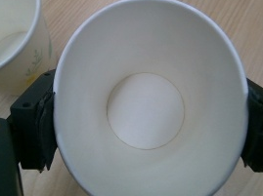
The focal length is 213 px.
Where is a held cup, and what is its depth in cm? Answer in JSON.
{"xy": [150, 103], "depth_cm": 14.2}
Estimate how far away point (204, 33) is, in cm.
8.7
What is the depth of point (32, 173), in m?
0.151
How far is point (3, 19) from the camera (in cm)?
15.6
